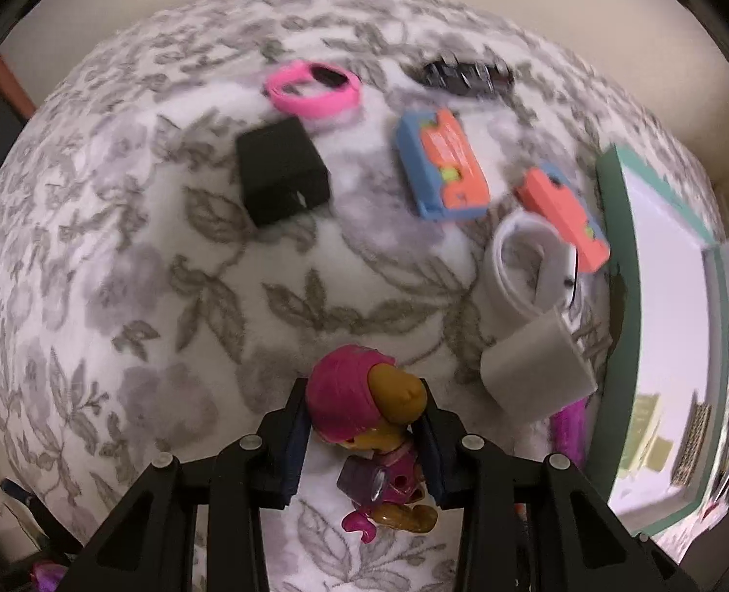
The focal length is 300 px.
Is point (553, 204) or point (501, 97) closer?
point (553, 204)

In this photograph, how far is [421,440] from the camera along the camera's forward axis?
0.294 feet

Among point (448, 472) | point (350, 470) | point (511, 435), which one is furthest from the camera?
point (511, 435)

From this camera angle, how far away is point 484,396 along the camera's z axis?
0.135 m

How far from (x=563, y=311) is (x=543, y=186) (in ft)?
0.251

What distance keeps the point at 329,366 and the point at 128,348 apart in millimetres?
125

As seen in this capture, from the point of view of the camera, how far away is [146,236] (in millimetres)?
145

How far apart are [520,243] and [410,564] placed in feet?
0.628

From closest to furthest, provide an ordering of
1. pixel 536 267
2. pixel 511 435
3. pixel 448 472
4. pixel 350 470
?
1. pixel 448 472
2. pixel 350 470
3. pixel 511 435
4. pixel 536 267

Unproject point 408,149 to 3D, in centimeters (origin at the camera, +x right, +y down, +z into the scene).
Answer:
(2.4, -8.1, 14.9)

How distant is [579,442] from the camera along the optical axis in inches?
4.77

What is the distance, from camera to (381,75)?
18.2 cm

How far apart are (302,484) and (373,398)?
7.1 cm

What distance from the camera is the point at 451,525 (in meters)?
0.118

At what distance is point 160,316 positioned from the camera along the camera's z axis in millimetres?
135

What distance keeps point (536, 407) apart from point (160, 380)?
185 millimetres

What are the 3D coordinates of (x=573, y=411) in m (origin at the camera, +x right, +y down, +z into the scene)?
(0.115, 0.061, 0.126)

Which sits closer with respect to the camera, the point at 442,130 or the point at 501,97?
the point at 442,130

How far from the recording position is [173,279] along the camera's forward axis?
0.458 ft

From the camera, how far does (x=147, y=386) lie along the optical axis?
0.125 meters

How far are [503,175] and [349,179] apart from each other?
0.098 metres

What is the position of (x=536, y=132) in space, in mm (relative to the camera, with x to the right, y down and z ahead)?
(134, -130, 180)
